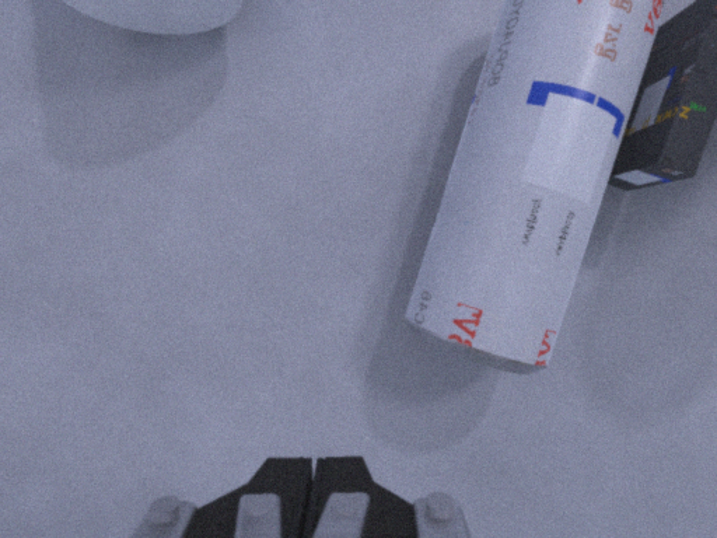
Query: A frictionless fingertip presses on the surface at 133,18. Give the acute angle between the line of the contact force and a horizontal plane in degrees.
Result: around 0°
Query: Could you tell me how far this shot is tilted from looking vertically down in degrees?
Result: around 3°
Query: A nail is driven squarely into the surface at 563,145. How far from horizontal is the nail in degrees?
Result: around 89°
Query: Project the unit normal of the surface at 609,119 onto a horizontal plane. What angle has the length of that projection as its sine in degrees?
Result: around 29°
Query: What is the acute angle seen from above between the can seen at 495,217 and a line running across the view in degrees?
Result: around 73°
